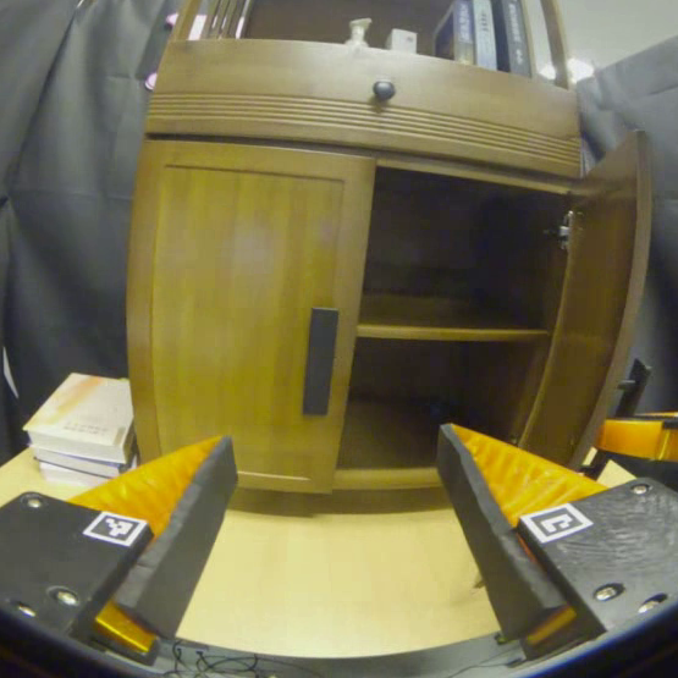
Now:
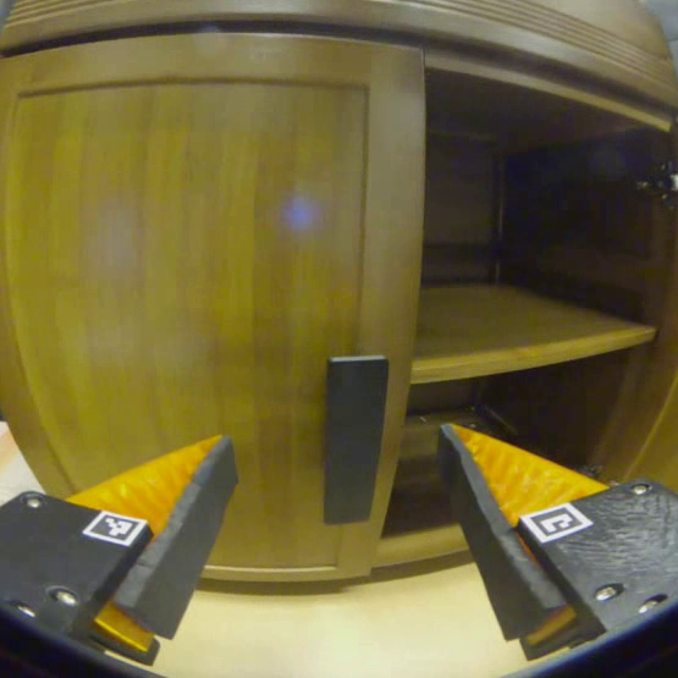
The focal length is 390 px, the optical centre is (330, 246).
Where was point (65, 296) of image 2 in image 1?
moved
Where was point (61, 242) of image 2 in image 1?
moved
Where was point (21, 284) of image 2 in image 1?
moved
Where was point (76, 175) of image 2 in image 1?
moved
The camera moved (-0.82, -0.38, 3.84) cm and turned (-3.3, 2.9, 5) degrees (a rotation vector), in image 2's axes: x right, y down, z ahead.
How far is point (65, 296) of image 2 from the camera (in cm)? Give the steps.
Same point in image 1: it moved, so can't triangulate
Estimated depth ≈ 15.7 cm
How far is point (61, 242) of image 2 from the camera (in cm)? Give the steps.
Same point in image 1: it moved, so can't triangulate
Estimated depth ≈ 15.4 cm
